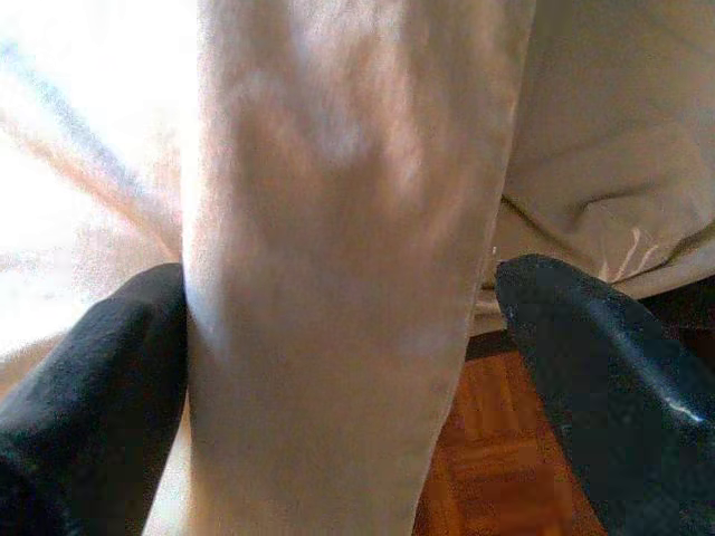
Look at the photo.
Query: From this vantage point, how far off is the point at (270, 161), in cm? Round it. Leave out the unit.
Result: 8
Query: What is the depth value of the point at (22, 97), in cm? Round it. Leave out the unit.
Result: 9
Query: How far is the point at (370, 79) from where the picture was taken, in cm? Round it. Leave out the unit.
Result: 9
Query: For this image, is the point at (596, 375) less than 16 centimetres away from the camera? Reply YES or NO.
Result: YES
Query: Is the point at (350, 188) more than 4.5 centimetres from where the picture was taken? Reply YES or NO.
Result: YES
